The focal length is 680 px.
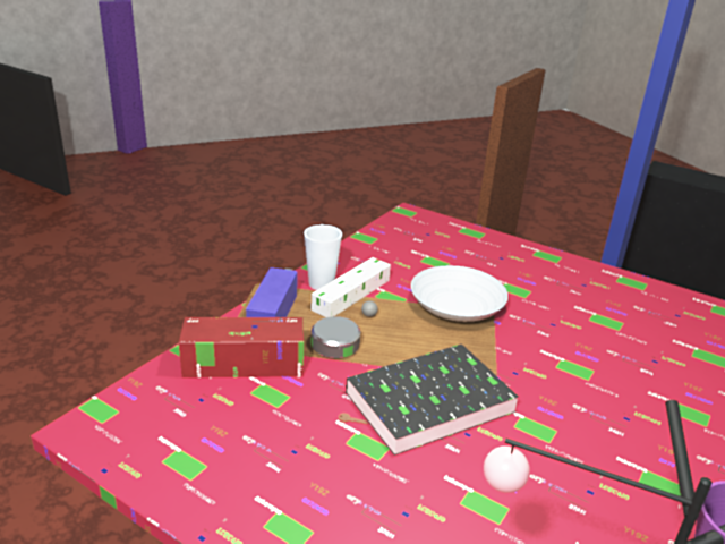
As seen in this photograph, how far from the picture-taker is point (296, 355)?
3.582 ft

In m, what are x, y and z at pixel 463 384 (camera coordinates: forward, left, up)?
(1.073, -0.158, -0.176)

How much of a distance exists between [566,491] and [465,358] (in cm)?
27.1

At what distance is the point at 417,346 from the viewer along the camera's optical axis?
1207 mm

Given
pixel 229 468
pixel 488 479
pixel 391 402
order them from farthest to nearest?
pixel 391 402, pixel 229 468, pixel 488 479

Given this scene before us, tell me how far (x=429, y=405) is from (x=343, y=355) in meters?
0.20

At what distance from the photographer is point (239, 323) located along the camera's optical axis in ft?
3.65

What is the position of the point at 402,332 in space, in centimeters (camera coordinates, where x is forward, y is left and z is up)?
(124.1, -7.3, -11.0)

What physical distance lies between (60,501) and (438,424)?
4.329ft

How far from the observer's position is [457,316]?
123.2 centimetres

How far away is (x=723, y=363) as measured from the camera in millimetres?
1216

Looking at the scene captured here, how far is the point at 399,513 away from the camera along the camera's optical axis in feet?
2.90

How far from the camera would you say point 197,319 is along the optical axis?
111.8cm

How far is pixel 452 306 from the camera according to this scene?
1.32 meters

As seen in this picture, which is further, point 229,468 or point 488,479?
point 229,468

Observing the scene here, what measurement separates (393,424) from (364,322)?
30.8 cm

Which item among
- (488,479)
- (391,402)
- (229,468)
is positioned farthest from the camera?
(391,402)

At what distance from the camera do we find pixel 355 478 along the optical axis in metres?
0.93

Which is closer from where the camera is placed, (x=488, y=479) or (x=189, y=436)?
(x=488, y=479)

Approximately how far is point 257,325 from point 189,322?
0.365 ft

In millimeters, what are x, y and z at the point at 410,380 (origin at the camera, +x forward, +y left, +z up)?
(1075, -75, -170)

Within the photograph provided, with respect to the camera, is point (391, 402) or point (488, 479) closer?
point (488, 479)

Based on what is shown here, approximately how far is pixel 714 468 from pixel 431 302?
1.793ft
